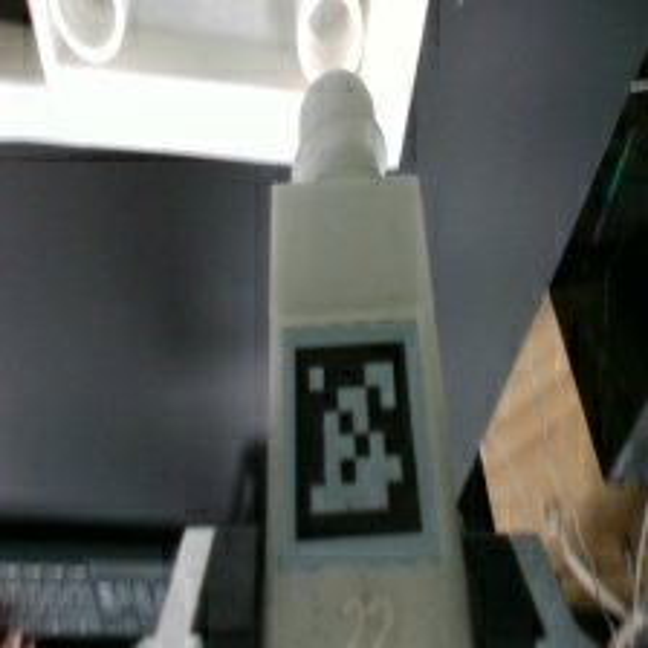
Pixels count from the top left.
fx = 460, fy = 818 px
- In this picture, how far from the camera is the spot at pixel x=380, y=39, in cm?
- About 23.0 cm.
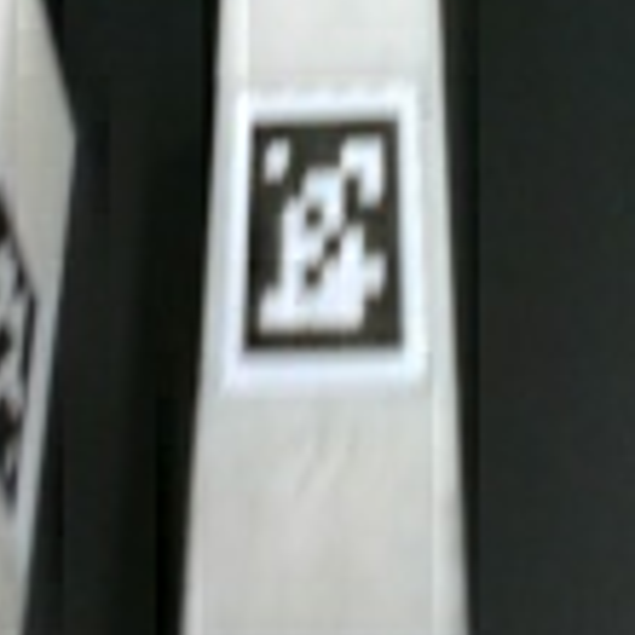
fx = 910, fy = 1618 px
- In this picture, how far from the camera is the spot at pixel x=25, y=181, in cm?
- About 13.4 cm.
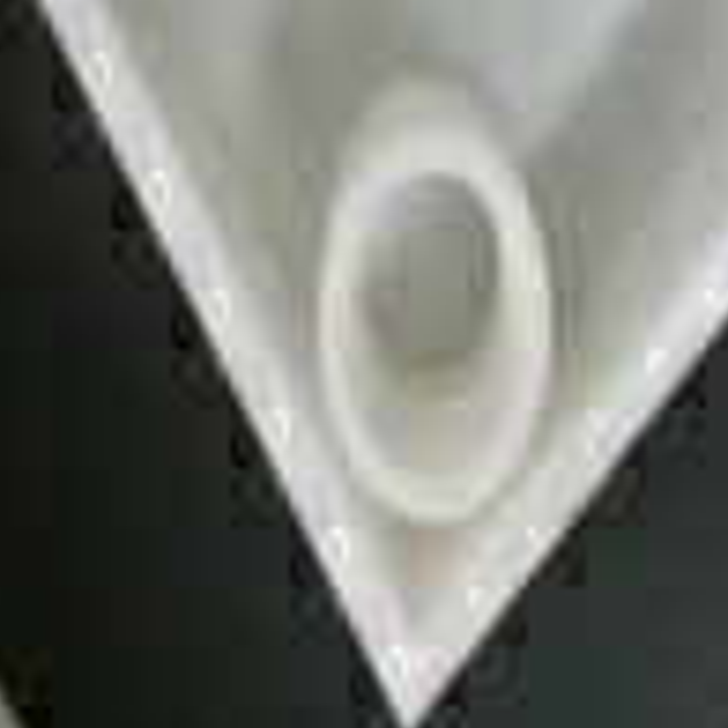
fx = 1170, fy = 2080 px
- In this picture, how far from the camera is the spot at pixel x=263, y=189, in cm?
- About 18.9 cm.
